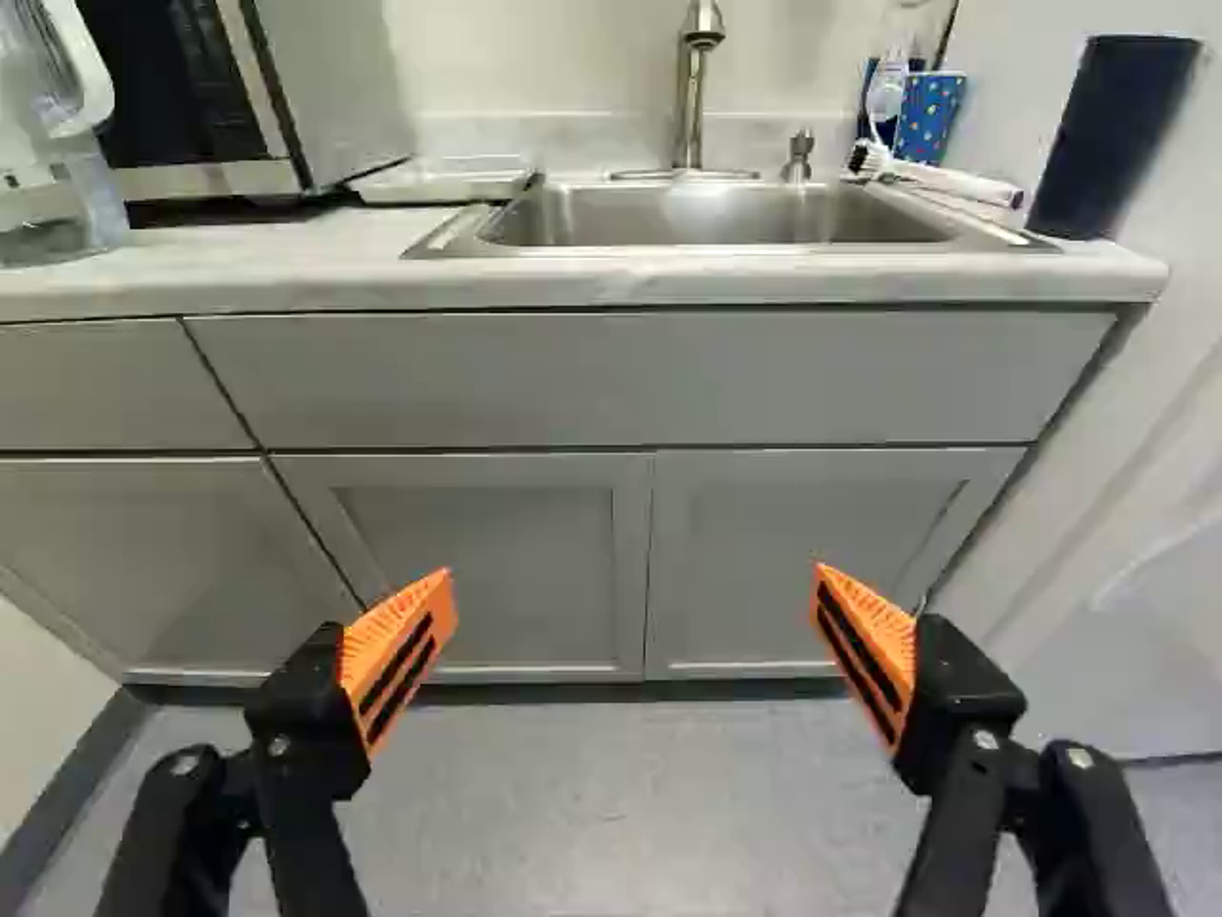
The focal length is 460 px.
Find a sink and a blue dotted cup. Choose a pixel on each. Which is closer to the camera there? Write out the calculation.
Sink: pixel (705, 220), depth ≈ 78.7 cm
Blue dotted cup: pixel (928, 119), depth ≈ 68.3 cm
Depths: 68.3 < 78.7
Answer: blue dotted cup
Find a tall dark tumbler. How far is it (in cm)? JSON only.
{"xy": [1117, 134], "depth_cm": 39.9}
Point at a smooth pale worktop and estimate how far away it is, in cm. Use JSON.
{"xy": [247, 268], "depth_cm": 40.9}
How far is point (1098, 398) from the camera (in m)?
0.47
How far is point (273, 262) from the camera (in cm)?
42.1
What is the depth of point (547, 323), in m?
0.43
